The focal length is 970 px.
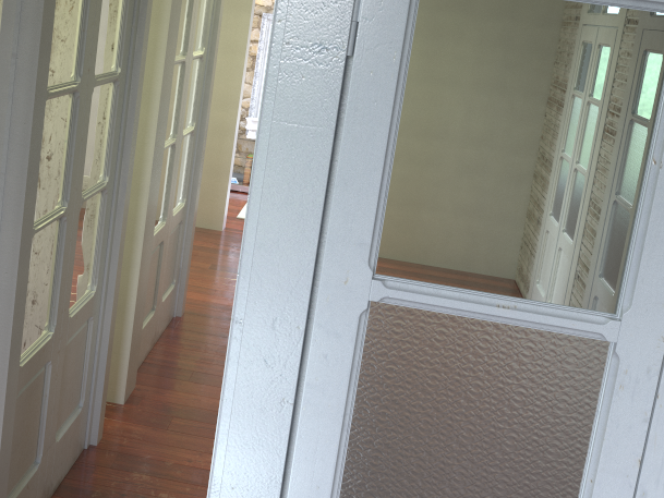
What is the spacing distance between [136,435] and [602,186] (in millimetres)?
3313

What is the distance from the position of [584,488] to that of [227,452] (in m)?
0.55

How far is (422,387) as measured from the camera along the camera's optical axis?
60.1 inches

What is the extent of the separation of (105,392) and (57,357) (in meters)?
0.73

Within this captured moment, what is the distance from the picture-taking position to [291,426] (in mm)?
1560

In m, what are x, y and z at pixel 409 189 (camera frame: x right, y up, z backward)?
(0.11, 0.09, -1.45)

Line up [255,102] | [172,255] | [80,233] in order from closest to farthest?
[172,255]
[80,233]
[255,102]

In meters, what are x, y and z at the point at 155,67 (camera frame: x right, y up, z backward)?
(-0.79, 0.81, -4.22)

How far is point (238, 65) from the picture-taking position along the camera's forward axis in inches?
304

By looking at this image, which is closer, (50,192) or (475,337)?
(475,337)

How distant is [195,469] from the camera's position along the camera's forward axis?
4.16 metres

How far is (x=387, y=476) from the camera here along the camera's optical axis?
1.56 meters

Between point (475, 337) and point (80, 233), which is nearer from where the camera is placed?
point (475, 337)

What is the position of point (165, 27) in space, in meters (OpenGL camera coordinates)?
(-0.74, 0.98, -4.18)

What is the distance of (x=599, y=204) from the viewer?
56.8 inches

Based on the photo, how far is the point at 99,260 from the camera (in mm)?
3859

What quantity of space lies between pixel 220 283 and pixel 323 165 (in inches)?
210

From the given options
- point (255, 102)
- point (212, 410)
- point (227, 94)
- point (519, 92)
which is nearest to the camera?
point (519, 92)

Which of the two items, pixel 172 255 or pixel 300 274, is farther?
pixel 172 255

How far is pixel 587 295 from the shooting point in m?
1.48

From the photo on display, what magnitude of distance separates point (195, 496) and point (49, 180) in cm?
158

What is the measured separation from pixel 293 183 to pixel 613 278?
19.2 inches

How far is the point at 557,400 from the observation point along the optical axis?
152 centimetres
